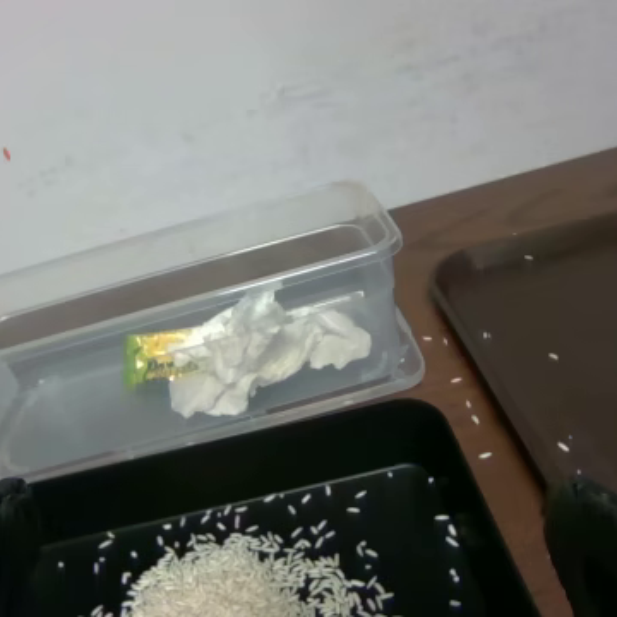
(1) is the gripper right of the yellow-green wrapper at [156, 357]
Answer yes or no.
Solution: yes
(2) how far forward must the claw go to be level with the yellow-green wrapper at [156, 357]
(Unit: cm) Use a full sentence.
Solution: Along the gripper's pointing direction, the yellow-green wrapper at [156, 357] lies ahead of the fingertips by 23.0 cm.
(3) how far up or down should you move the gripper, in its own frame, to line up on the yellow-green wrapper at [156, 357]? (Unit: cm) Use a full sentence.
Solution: The up/down offset of the yellow-green wrapper at [156, 357] from the tool axis, in the gripper's own frame, is 10.9 cm down.
